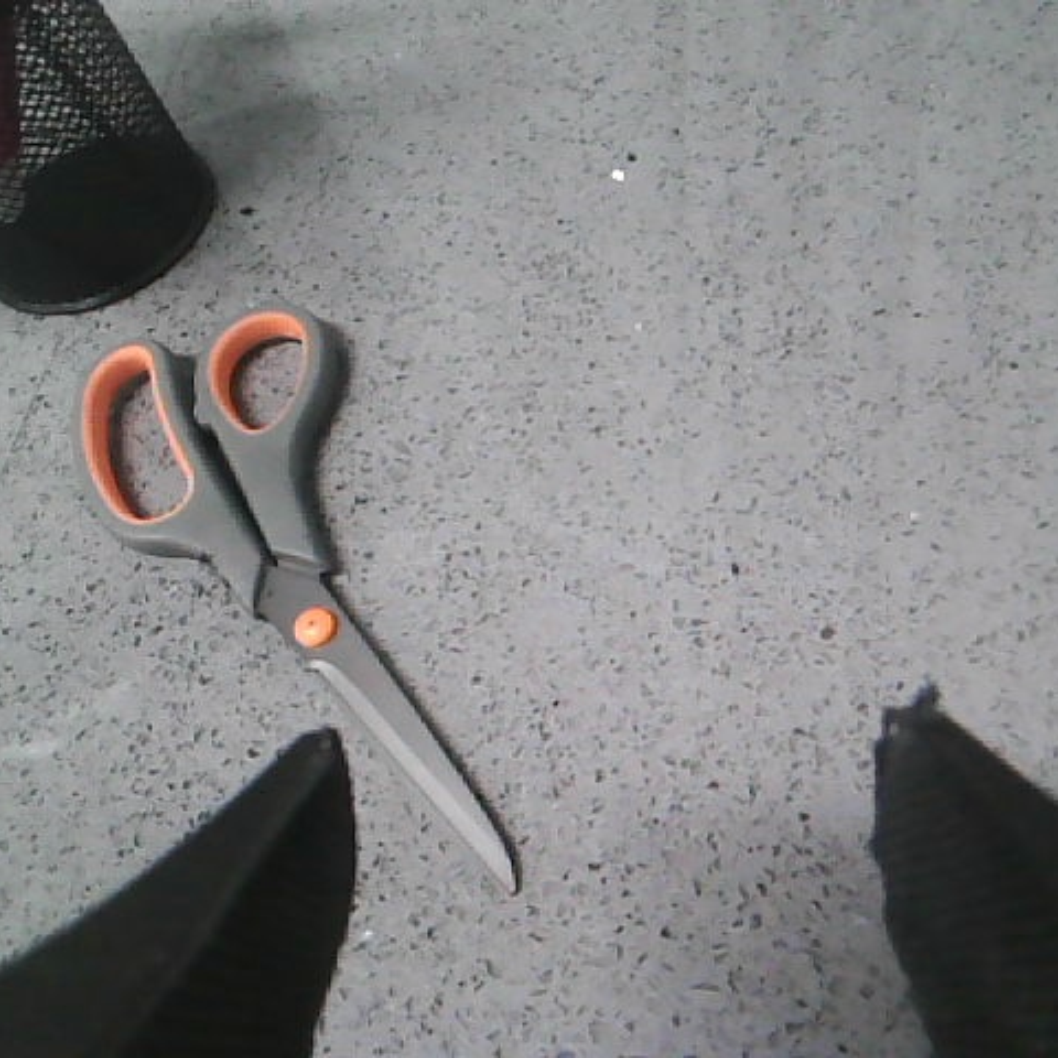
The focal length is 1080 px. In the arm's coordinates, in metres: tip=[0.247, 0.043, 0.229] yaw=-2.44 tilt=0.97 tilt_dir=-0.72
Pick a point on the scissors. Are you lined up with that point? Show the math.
Scissors: pixel (239, 477)
Where the gripper would land, going straight down: (755, 994)
Gap right in the image ≈ -0.126 m
Gap up in the image ≈ 0.134 m
Image right, in the arm's axes = (cos(yaw), sin(yaw)) = (cos(-2.44), sin(-2.44)) = (-0.764, -0.645)
Image up, in the arm's axes = (-sin(yaw), cos(yaw)) = (0.645, -0.764)
Move = gap right · image right + gap up · image up = -0.126 · (-0.764, -0.645) + 0.134 · (0.645, -0.764) = (0.183, -0.021) m
Target = tip + move = (0.247, 0.043) + (0.183, -0.021) = (0.430, 0.022) m
Distance to move = √(0.183² + (-0.021)²) = 0.184 m
Lined up (within 0.02 m)? 0.184 ≥ 0.02, so no
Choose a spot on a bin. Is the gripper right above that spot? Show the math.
Bin: pixel (62, 164)
Where the gripper would land, going straight down: (755, 994)
Gap right in the image ≈ -0.181 m
Gap up in the image ≈ 0.235 m
Image right, in the arm's axes = (cos(yaw), sin(yaw)) = (cos(-2.44), sin(-2.44)) = (-0.764, -0.645)
Image up, in the arm's axes = (-sin(yaw), cos(yaw)) = (0.645, -0.764)
Move = gap right · image right + gap up · image up = -0.181 · (-0.764, -0.645) + 0.235 · (0.645, -0.764) = (0.290, -0.063) m
Target = tip + move = (0.247, 0.043) + (0.290, -0.063) = (0.537, -0.020) m
Distance to move = √(0.290² + (-0.063)²) = 0.297 m
Lined up (within 0.02 m)? 0.297 ≥ 0.02, so no
